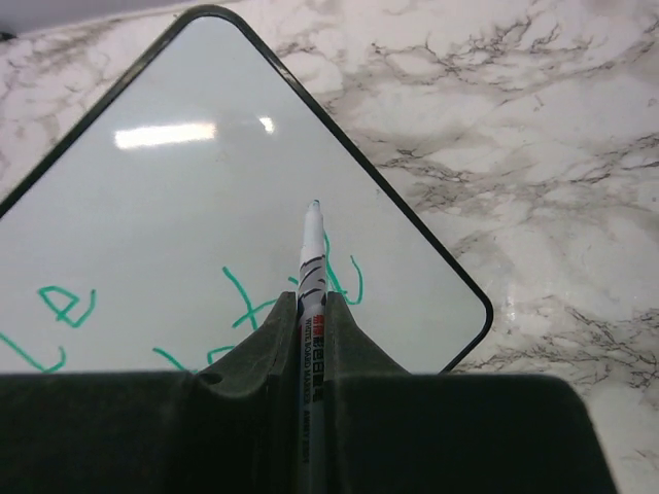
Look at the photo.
Question: Could you estimate how far the spot at pixel [226, 82] is from the camera?
a. 38.6 cm
b. 26.4 cm
Answer: b. 26.4 cm

Question: Which one is less deep in the scene, the spot at pixel [267, 218] or the spot at pixel [46, 85]?
a. the spot at pixel [267, 218]
b. the spot at pixel [46, 85]
Answer: a. the spot at pixel [267, 218]

Question: Camera distance of the spot at pixel [32, 202]?
a. 25.9 cm
b. 40.9 cm
Answer: a. 25.9 cm

Question: Please tell me the depth of the spot at pixel [127, 367] as seen from the camera.
a. 48.3 cm
b. 28.1 cm
Answer: b. 28.1 cm

Question: Estimate depth: the spot at pixel [164, 333].
a. 43.3 cm
b. 66.5 cm
c. 28.1 cm
Answer: c. 28.1 cm

